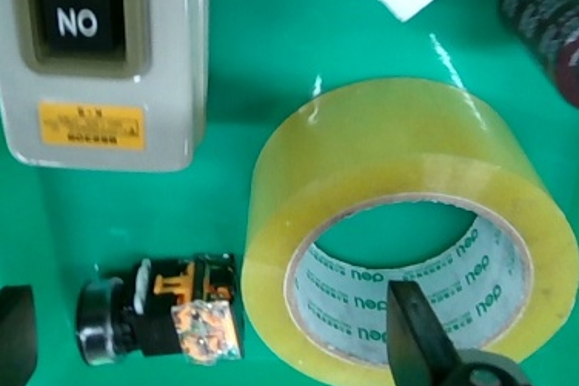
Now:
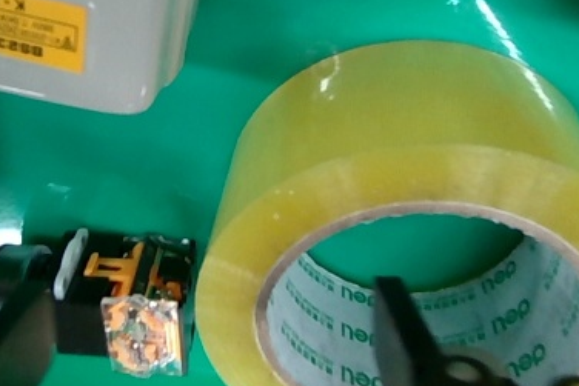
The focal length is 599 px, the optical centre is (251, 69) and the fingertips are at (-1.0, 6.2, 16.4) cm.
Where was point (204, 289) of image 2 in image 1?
[246, 287]
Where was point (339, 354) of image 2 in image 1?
[355, 320]
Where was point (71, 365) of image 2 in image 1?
[155, 364]
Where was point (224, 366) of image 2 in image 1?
[270, 339]
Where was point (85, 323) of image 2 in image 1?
[161, 329]
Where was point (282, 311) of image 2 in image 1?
[306, 293]
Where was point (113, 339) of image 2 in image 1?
[184, 338]
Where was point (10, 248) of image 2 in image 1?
[93, 282]
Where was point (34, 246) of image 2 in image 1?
[110, 279]
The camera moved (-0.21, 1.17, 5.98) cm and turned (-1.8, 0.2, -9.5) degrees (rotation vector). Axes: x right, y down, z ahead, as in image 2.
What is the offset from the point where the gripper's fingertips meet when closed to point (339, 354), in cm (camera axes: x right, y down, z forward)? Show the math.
Match in image 1: (355, 320)
Lens distortion: small
Corrected for the turn = (355, 320) rotated by (1.8, -0.2, 9.5) degrees = (311, 311)
Shift in y = 311 - 354 = -43 px
Pixels from centre = 311 - 69 = 242 px
Depth = (focal length * move down - pixels from centre * move ahead) / shift = (599 * 1.17 - 242 * 5.98) / (-43) = (700.83 - 1447.16) / (-43) = -746.33 / (-43) = 17.4 cm
Right of the camera = (x - centre x) * depth / focal length = (339 - 251) * 17.4 / 599 = 2.6 cm
Down from the camera = (y - centre y) * depth / focal length = (354 - 69) * 17.4 / 599 = 8.3 cm
From the fingertips = (right, down, depth) - fingertips = (2.6, 8.3, 17.4) - (-1.0, 6.2, 16.4) = (3.6, 2.1, 1.0) cm
Between the fingers? no
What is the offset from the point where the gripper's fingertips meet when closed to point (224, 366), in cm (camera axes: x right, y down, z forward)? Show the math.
Match in image 1: (270, 339)
Lens distortion: small
Corrected for the turn = (270, 339) rotated by (1.8, -0.2, 9.5) degrees = (225, 316)
Shift in y = 316 - 366 = -50 px
Pixels from centre = 316 - 69 = 247 px
Depth = (focal length * move down - pixels from centre * move ahead) / shift = (599 * 1.17 - 247 * 5.98) / (-50) = (700.83 - 1477.06) / (-50) = -776.23 / (-50) = 15.5 cm
Right of the camera = (x - centre x) * depth / focal length = (224 - 251) * 15.5 / 599 = -0.7 cm
Down from the camera = (y - centre y) * depth / focal length = (366 - 69) * 15.5 / 599 = 7.7 cm
From the fingertips = (right, down, depth) - fingertips = (-0.7, 7.7, 15.5) - (-1.0, 6.2, 16.4) = (0.3, 1.5, -0.9) cm
Between the fingers? maybe
